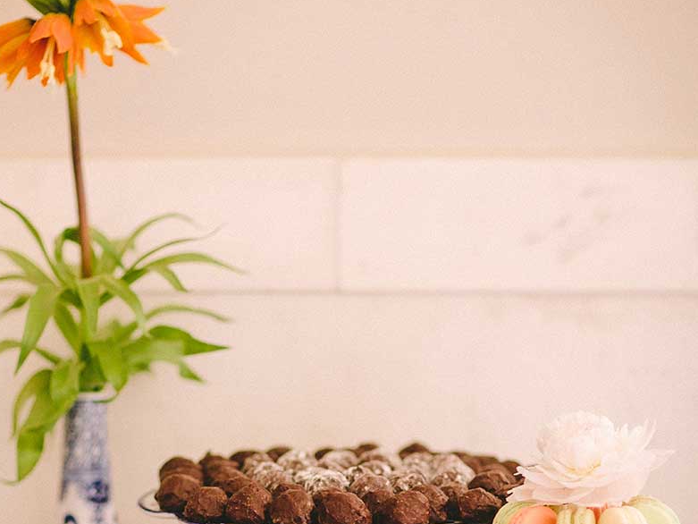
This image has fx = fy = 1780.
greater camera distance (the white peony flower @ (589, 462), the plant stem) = The plant stem.
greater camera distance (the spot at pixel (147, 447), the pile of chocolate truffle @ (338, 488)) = The spot at pixel (147, 447).
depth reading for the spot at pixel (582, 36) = 1.49m.
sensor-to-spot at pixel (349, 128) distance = 1.51m.
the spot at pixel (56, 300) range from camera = 1.39m.
